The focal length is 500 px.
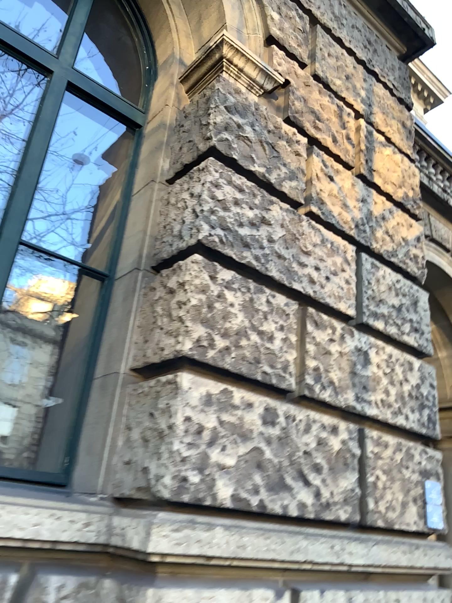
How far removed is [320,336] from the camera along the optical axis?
250cm

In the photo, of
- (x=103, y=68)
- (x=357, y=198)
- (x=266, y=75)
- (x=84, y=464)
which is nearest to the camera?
(x=84, y=464)

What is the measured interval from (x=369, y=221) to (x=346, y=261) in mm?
459

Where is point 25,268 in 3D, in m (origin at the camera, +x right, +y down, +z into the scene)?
(-0.89, -0.12, 2.24)

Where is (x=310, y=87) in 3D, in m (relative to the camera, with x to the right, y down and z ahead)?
(0.53, -1.30, 3.13)

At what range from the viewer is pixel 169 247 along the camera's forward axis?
7.43ft

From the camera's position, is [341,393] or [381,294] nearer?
[341,393]

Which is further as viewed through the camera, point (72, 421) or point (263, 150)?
point (263, 150)

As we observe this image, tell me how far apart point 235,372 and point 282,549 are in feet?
2.25

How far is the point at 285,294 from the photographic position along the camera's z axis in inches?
96.0

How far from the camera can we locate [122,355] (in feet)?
7.14

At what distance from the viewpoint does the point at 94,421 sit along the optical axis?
2.12 meters

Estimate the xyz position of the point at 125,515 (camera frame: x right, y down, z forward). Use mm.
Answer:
(-339, 745, 1698)

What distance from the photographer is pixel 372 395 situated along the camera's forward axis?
266 cm

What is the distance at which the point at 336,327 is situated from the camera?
261 cm

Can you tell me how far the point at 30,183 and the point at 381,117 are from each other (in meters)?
2.51

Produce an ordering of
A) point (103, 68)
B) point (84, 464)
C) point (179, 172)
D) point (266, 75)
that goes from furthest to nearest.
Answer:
point (103, 68)
point (266, 75)
point (179, 172)
point (84, 464)

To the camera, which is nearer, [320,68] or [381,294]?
[381,294]

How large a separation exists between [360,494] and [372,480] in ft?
0.42

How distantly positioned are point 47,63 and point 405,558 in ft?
10.1

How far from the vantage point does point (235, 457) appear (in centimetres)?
195

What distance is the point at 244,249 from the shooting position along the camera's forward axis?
231cm

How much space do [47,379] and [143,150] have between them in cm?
133
